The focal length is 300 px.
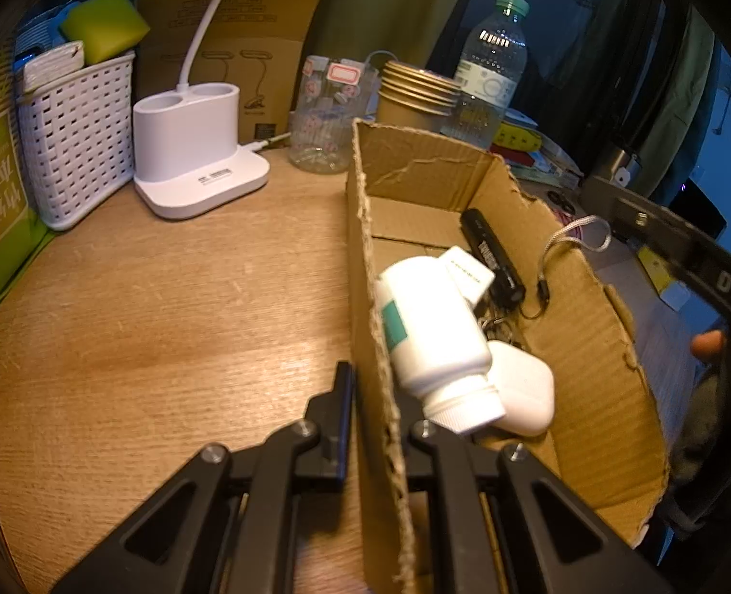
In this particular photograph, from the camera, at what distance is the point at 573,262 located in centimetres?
13.8

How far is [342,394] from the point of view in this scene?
9.7cm

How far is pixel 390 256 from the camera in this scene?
0.622ft

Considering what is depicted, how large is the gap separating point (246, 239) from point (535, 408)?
0.615 feet

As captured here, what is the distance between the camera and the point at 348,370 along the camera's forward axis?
11.2 cm

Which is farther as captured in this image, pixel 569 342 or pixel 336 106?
pixel 336 106

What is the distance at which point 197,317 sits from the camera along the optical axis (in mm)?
130

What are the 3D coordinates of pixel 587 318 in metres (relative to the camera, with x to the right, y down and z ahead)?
(0.119, 0.011, 0.125)

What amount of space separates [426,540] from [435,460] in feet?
0.20

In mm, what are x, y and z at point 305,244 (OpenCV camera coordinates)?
(-38, -33, 181)

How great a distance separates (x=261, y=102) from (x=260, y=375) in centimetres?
24.7

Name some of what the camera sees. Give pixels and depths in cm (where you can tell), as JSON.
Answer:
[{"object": "small white box", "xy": [469, 272], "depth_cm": 16.5}, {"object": "white pill bottle", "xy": [435, 330], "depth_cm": 10.9}, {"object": "open cardboard box", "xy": [598, 373], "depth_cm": 11.1}, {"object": "clear jar", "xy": [329, 123]}, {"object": "white basket", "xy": [79, 133]}, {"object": "black flashlight", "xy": [493, 258], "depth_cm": 18.6}]

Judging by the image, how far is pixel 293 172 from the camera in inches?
9.24

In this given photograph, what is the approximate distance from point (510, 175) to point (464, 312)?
145 millimetres

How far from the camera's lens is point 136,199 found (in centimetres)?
17.0

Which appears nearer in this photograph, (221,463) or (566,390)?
(221,463)

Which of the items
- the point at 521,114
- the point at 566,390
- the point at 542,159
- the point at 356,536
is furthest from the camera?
the point at 542,159

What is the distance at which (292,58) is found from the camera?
19.7cm
